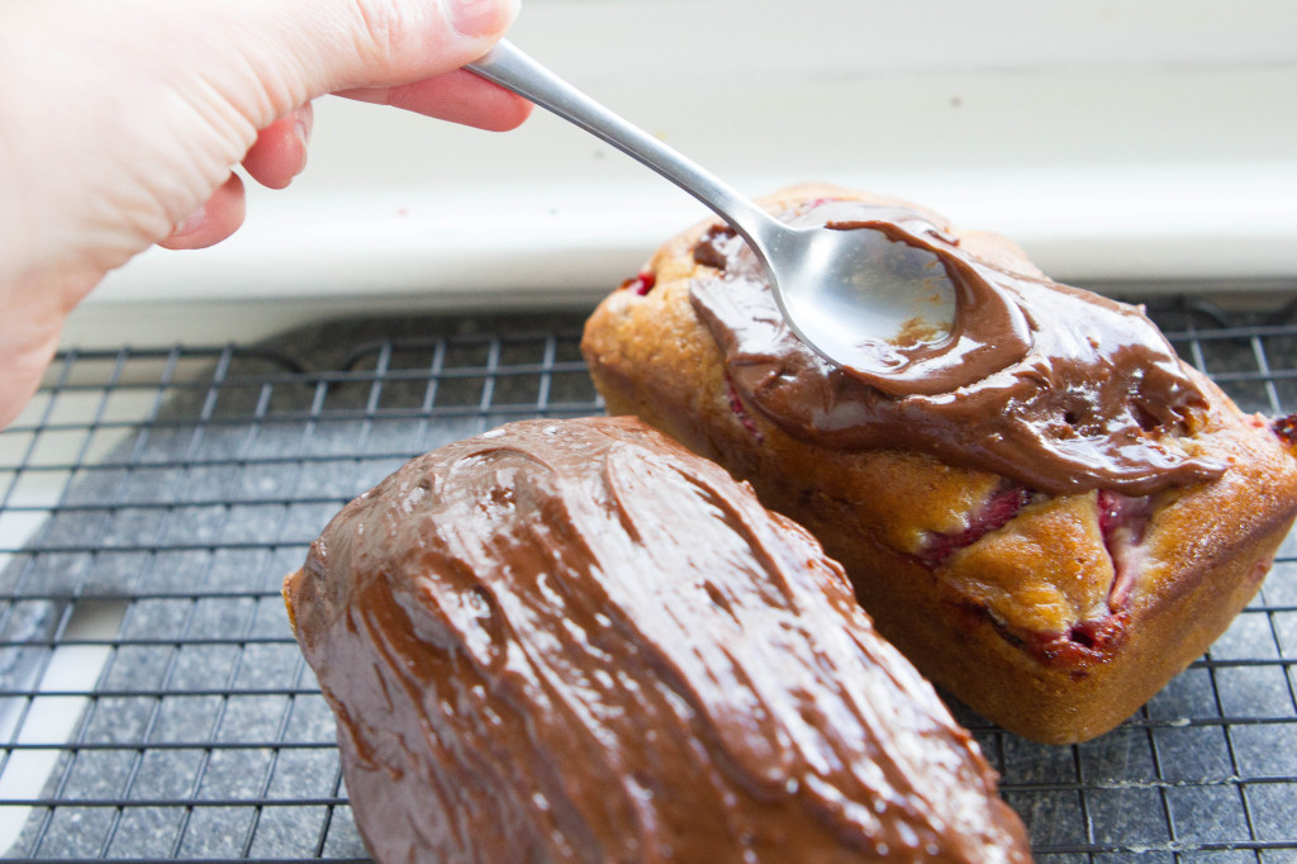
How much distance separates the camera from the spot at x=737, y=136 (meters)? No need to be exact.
It's about 0.43 metres away.

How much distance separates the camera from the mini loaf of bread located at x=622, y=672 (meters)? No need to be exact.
It's about 0.23 metres away.

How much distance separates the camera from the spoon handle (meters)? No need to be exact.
It's about 0.29 metres away.

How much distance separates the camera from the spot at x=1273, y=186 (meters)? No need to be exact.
It's about 0.40 metres away.

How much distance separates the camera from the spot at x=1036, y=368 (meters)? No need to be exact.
It's about 0.27 metres away.

